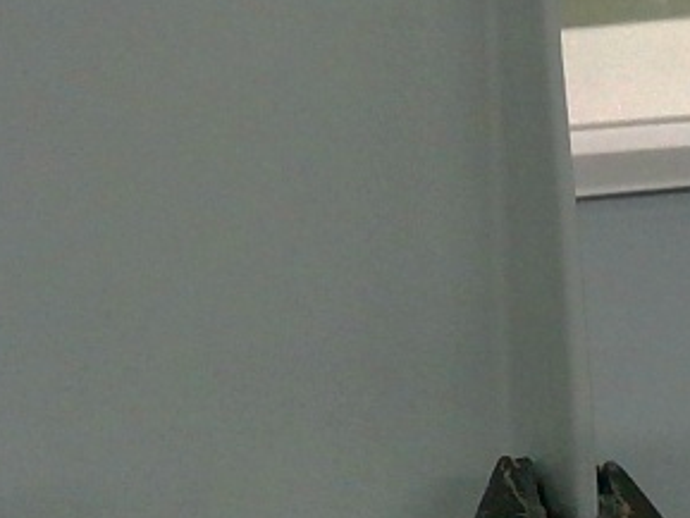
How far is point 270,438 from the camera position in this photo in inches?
4.48

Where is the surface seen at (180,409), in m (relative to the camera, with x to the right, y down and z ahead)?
(-0.020, 0.018, 0.118)

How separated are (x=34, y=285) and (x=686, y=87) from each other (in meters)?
0.923

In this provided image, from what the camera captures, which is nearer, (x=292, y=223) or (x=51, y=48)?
(x=292, y=223)

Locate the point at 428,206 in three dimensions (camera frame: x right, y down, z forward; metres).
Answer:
(0.011, -0.007, 0.123)

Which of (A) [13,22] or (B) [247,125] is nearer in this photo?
(B) [247,125]

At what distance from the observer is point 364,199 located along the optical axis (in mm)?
124

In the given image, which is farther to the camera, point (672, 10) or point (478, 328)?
point (672, 10)

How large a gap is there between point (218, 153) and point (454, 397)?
0.047 meters

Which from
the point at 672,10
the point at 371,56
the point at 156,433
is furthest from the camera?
the point at 672,10

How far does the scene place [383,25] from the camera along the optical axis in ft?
0.463

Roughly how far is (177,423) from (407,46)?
0.201 ft

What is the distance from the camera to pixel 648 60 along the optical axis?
976 mm

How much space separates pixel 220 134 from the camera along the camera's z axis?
0.438 feet

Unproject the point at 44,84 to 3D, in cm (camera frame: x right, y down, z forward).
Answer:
(-4.3, -2.5, 14.5)

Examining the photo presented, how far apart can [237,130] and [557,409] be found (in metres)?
0.060

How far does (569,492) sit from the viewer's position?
0.087 m

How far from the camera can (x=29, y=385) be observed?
123 millimetres

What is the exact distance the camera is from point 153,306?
125mm

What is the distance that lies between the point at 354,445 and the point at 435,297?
2.1 centimetres

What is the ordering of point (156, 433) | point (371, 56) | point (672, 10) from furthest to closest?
point (672, 10) > point (371, 56) > point (156, 433)

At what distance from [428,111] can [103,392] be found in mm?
55

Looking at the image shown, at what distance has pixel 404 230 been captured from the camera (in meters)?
0.122
